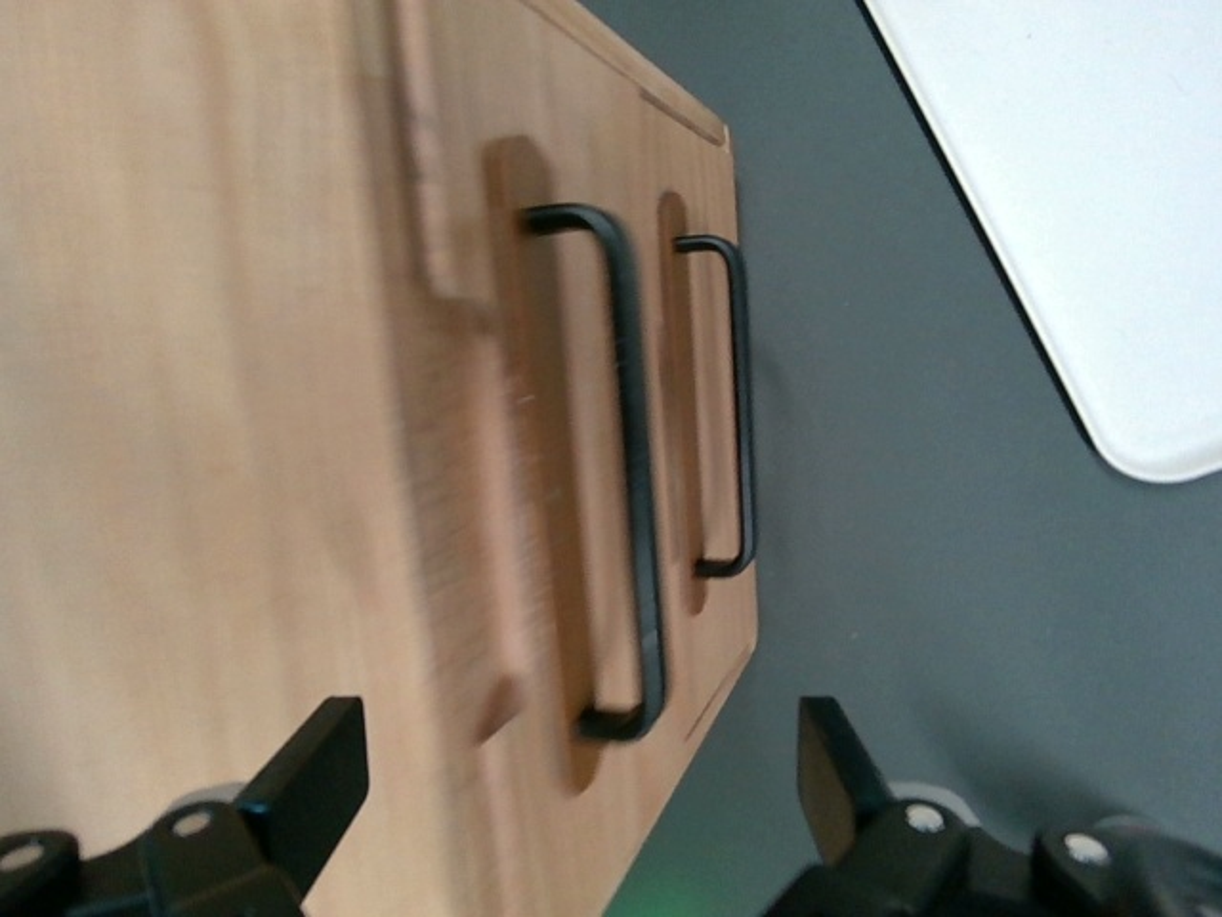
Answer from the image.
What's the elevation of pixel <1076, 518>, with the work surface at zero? 0.0 cm
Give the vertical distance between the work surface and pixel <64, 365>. 34.3 cm
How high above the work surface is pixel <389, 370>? 34.0 cm
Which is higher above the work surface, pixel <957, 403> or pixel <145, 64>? pixel <145, 64>
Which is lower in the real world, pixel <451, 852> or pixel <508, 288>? pixel <508, 288>
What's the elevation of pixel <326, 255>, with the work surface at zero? 33.8 cm
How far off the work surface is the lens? 47.7 cm
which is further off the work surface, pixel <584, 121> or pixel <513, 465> pixel <513, 465>
